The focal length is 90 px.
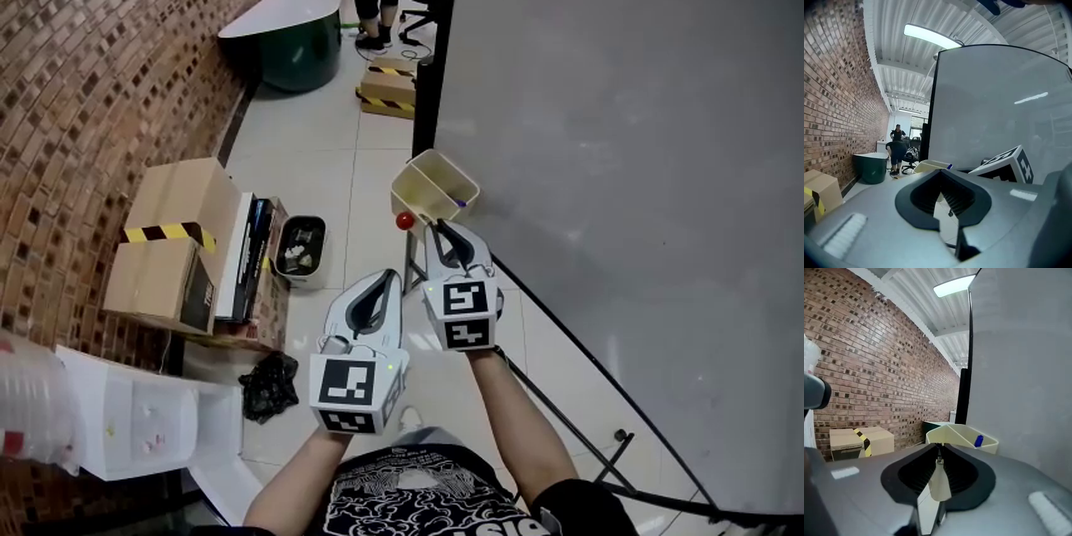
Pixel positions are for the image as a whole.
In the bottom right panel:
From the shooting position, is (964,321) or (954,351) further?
(954,351)

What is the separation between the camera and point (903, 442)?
4.759 feet

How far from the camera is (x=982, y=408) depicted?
17.7cm

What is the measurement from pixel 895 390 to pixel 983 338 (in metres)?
1.309

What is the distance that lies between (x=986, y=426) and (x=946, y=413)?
9.286ft

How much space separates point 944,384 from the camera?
265.6 centimetres

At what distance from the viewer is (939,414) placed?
8.335ft

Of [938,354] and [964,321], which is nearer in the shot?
[964,321]

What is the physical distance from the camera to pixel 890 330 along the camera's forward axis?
985 mm

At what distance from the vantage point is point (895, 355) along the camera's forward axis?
1162mm

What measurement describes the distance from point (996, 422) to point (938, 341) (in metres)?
2.703

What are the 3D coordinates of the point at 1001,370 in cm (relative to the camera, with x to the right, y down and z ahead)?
(11.7, -5.9, 13.6)

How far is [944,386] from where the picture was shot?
2666 millimetres

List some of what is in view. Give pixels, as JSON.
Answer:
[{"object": "blue cap", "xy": [979, 441]}]

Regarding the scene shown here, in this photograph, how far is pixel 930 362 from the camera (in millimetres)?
1926

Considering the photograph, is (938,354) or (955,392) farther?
(955,392)

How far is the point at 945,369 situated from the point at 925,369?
3.299ft

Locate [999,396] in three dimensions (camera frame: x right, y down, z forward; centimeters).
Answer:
(11.0, -1.0, 13.7)
